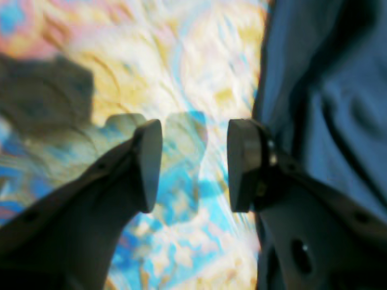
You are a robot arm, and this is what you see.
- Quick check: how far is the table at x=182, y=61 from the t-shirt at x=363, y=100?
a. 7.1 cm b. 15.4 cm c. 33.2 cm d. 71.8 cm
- b
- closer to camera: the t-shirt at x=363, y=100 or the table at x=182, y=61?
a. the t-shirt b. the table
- b
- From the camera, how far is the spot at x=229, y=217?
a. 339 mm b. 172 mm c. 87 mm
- b
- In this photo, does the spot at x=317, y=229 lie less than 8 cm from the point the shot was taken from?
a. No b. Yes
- b
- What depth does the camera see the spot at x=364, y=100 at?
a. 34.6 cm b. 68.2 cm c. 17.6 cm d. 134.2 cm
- c
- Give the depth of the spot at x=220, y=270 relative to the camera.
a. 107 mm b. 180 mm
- b
